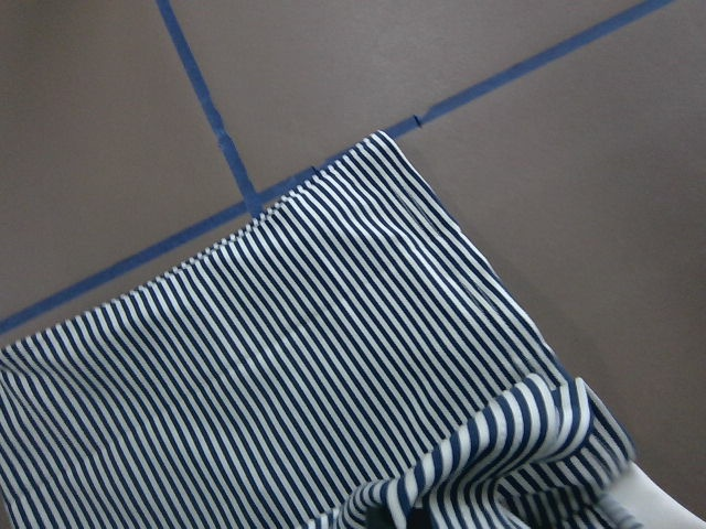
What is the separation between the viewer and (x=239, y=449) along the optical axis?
30.0 cm

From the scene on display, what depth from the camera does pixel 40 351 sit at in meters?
0.329

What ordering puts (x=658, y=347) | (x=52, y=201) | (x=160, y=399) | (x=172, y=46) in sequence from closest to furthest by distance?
(x=658, y=347), (x=160, y=399), (x=52, y=201), (x=172, y=46)

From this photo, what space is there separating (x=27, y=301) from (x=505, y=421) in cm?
32.0

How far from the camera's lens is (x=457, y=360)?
0.966ft

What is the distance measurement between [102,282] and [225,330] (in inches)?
3.91

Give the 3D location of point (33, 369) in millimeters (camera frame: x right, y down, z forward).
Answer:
(-207, 69, 329)

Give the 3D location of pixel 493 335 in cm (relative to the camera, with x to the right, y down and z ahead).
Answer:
(8.1, 4.2, 29.5)

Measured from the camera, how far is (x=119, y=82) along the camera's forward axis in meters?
0.393

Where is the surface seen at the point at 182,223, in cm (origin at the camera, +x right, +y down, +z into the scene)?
(-11.8, -2.7, 35.1)

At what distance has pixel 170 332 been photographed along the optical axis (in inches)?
12.60

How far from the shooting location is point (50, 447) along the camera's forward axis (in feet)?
1.039

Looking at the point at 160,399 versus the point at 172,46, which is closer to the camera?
the point at 160,399

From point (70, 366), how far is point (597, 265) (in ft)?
1.090

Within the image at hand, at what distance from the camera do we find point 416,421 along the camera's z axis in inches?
11.39

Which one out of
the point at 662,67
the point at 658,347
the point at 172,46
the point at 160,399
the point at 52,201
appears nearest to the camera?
the point at 658,347

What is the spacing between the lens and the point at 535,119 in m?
0.337

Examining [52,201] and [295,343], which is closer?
[295,343]

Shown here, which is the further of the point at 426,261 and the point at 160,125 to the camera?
the point at 160,125

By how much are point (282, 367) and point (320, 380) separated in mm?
25

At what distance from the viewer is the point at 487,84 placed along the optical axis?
0.349 meters

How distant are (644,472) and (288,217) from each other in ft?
0.818

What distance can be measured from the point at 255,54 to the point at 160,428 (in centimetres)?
27.1
